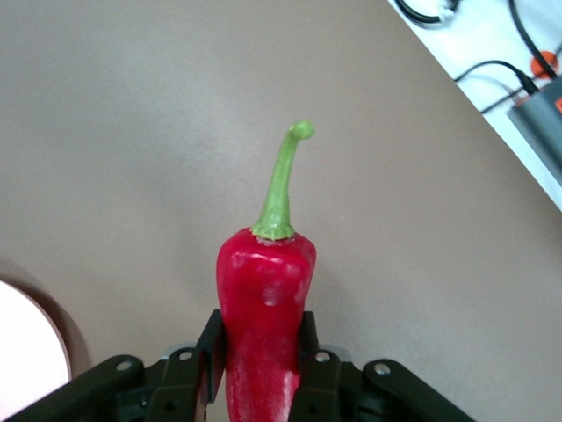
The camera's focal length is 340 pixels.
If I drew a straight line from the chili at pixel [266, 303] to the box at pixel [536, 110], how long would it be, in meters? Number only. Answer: 0.318
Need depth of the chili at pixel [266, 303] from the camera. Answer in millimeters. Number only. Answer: 133
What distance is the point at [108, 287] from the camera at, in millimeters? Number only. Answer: 308
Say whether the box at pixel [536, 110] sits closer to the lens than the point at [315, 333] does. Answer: Nope
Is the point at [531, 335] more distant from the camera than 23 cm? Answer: Yep
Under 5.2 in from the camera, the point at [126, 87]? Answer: Nope
